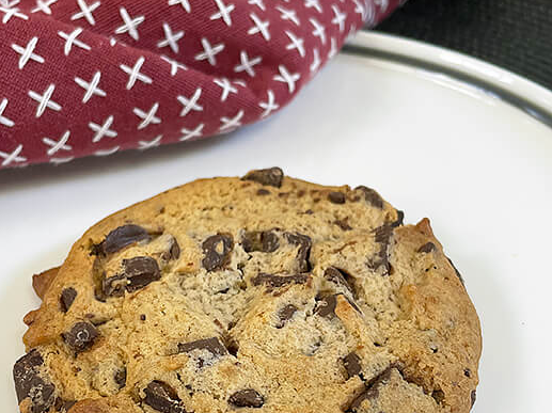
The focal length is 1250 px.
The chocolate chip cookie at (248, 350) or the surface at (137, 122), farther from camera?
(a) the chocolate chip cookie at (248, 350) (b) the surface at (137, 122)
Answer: b
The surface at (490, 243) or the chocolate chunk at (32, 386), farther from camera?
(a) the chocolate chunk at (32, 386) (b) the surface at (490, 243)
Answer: b
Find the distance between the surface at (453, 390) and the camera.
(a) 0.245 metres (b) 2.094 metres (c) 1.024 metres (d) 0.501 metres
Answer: a
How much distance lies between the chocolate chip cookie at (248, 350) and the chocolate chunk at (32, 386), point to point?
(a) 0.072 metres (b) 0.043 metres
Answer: b
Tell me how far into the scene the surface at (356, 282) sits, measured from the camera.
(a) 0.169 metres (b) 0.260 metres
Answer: b
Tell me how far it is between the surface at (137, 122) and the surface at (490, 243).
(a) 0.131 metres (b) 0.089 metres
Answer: b
